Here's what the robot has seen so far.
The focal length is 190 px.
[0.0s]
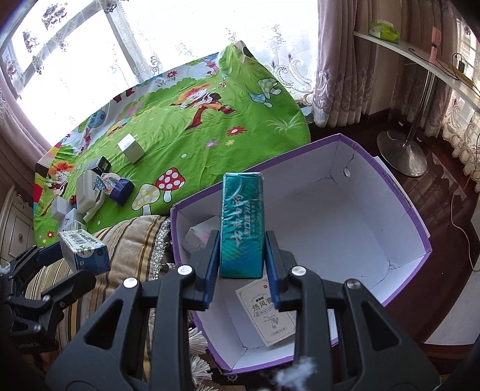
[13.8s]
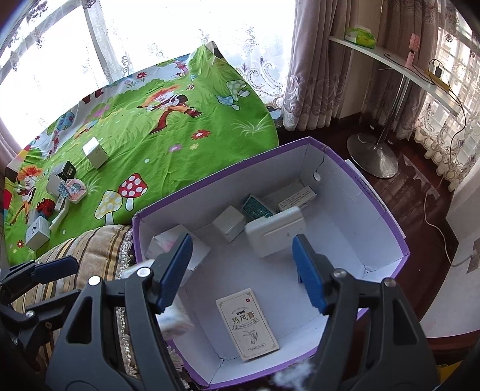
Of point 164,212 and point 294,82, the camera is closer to point 164,212.
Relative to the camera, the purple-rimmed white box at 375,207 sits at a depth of 20.9 centimetres.
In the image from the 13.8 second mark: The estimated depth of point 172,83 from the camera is 50.6 centimetres.
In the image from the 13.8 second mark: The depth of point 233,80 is 34.9 centimetres.
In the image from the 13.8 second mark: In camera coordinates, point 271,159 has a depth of 27.7 centimetres.
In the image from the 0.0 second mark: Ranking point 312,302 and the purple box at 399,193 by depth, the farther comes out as the purple box at 399,193.
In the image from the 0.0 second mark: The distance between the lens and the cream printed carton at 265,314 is 20.3 centimetres.
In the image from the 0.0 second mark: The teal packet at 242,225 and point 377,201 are 25.9 centimetres apart.
